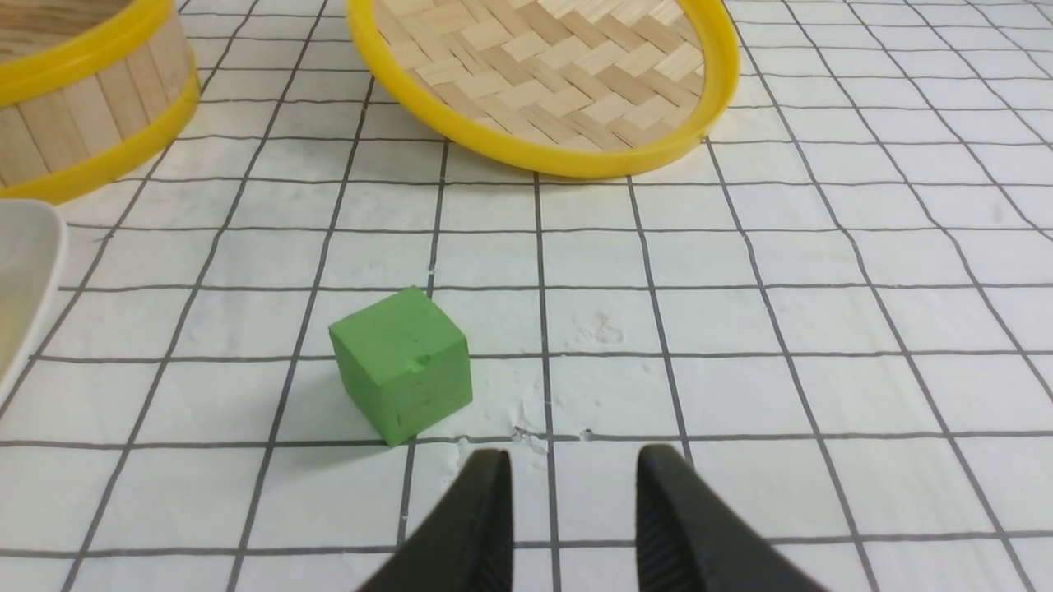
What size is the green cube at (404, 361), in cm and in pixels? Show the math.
Real size ≈ 4.7 cm
Edges: (372, 305), (438, 421)
Size in the image = √((438 − 372)² + (421 − 305)²) = 133 px
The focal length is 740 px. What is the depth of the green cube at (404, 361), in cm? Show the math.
Distance = focal length × real size ÷ size in the image = 740 × 4.7 ÷ 133 = 26.2 cm
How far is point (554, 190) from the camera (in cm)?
37.8
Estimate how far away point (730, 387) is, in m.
0.28
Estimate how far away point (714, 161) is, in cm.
40.1
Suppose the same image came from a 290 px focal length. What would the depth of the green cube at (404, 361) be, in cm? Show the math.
Distance = focal length × real size ÷ size in the image = 290 × 4.7 ÷ 133 = 10.2 cm
